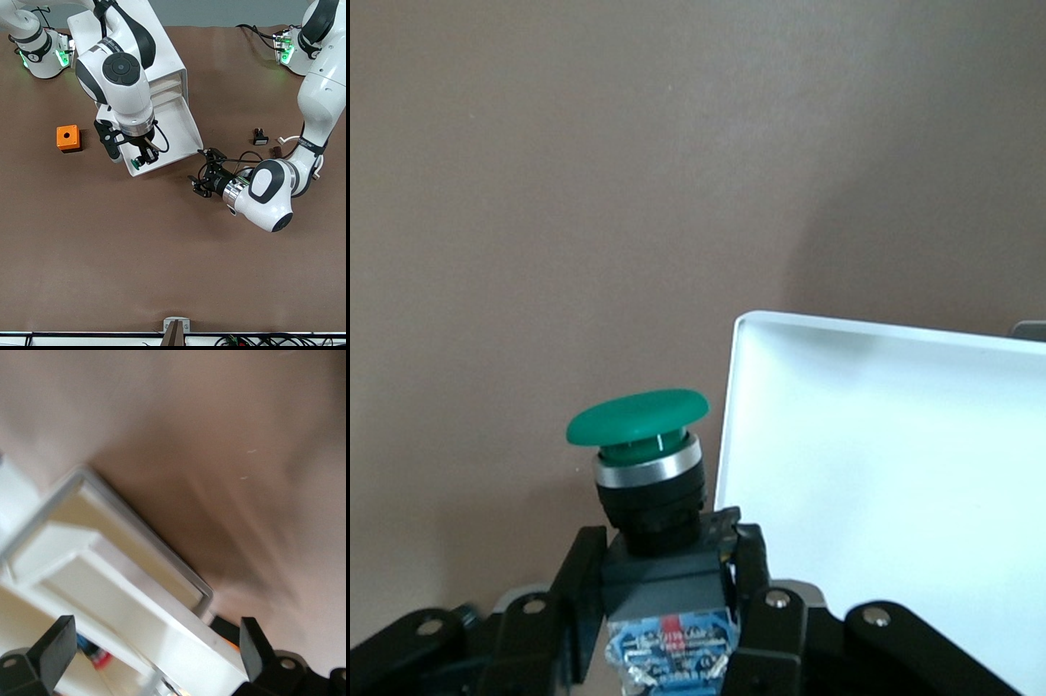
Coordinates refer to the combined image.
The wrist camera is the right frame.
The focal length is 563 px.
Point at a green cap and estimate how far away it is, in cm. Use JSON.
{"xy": [637, 416], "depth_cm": 14.4}
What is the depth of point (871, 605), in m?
0.111
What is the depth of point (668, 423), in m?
0.144
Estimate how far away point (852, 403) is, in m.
0.297
